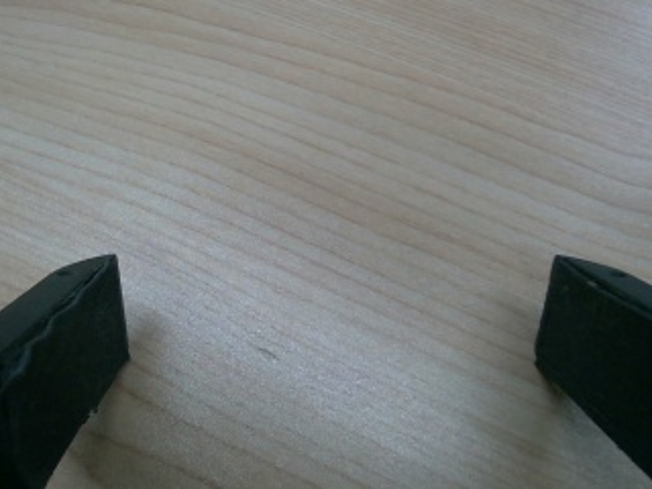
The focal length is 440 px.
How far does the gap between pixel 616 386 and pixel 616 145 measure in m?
0.083

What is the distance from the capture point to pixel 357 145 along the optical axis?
4.84 inches

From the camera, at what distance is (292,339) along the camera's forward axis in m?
0.097

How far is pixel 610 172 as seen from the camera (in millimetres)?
123

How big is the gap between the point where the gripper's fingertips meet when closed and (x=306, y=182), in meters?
0.024

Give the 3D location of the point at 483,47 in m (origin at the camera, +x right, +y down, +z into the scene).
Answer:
(0.050, -0.063, 0.144)

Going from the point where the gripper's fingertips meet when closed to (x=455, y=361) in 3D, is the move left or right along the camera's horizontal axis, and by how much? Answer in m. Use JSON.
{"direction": "right", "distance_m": 0.027}

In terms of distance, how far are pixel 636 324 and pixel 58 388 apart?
83mm

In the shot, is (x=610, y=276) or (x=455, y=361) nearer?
(x=610, y=276)

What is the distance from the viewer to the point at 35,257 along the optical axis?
0.334ft

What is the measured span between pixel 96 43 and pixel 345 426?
0.447 ft

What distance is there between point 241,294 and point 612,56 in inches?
5.41

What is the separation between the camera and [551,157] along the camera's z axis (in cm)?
12.5

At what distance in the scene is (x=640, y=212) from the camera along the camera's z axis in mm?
118

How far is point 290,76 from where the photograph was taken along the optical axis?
134 mm

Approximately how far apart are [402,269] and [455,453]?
40mm

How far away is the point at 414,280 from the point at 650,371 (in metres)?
0.048

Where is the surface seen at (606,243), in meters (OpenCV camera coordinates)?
(0.068, 0.000, 0.113)

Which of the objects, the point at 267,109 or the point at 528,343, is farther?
the point at 267,109

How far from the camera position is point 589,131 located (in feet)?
0.426

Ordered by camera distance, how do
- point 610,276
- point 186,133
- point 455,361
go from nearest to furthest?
point 610,276 → point 455,361 → point 186,133

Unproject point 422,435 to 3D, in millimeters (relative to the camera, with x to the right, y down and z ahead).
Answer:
(19, 38, 90)

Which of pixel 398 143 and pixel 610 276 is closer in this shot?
pixel 610 276

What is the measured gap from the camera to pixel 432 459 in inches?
3.47

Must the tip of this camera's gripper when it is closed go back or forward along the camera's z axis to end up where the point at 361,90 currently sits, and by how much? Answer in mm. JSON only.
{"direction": "forward", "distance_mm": 20}

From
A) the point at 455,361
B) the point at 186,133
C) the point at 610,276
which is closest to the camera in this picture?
the point at 610,276

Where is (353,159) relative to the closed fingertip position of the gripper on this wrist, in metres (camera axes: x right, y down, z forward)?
(0.007, -0.029, 0.008)
